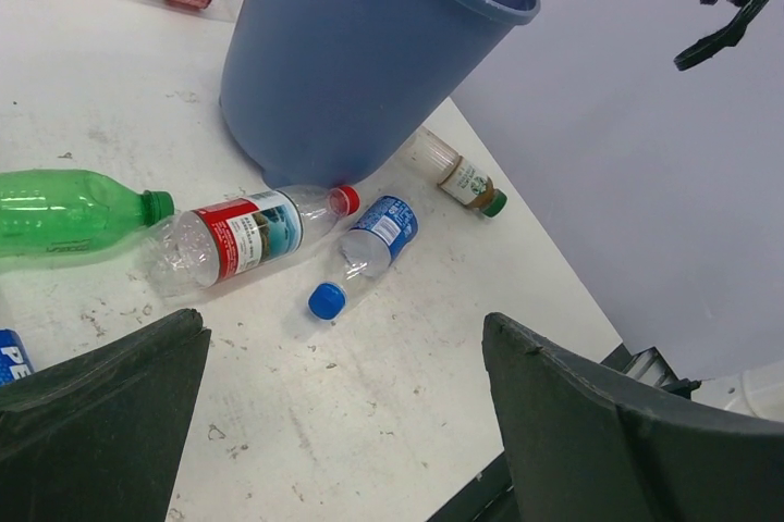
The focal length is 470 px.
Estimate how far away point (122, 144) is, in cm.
44.3
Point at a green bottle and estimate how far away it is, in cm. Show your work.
Position in the image: (28, 211)
Opposite edges: (42, 253), (44, 170)
Span in the image = √((44 - 42)² + (253 - 170)²) = 83 px
Physical span ≈ 6.0 cm
Depth = focal length · physical span / span in the image = 470 · 6.0 / 83 = 34.0 cm
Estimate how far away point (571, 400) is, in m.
0.086
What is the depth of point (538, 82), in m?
0.794
